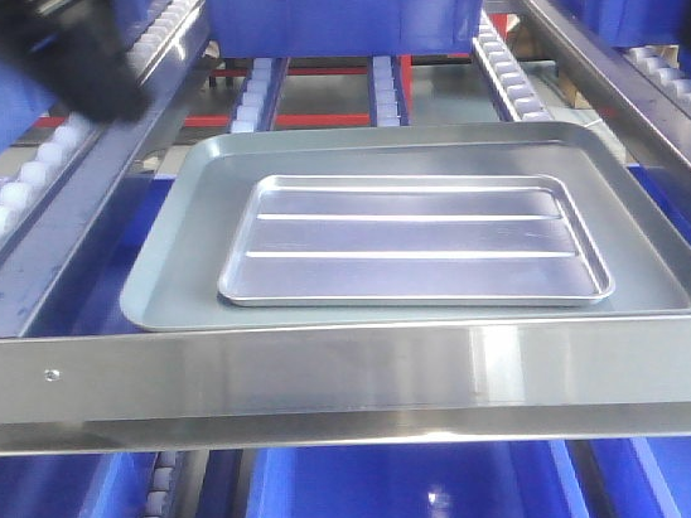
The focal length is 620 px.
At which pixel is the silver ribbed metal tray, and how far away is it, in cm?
(296, 240), 43.3 cm
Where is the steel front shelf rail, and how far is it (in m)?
(518, 379), 0.353 m
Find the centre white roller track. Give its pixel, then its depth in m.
(385, 83), 0.736 m
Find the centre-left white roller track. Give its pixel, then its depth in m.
(256, 106), 0.678 m
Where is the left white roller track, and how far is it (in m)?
(66, 139), 0.613 m
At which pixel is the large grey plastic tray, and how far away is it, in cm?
(257, 223), 45.1 cm
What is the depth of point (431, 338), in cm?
33.7
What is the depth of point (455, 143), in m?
0.549
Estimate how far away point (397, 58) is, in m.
0.777
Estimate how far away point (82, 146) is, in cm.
61.9
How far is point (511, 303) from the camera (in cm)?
37.2
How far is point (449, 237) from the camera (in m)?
0.432
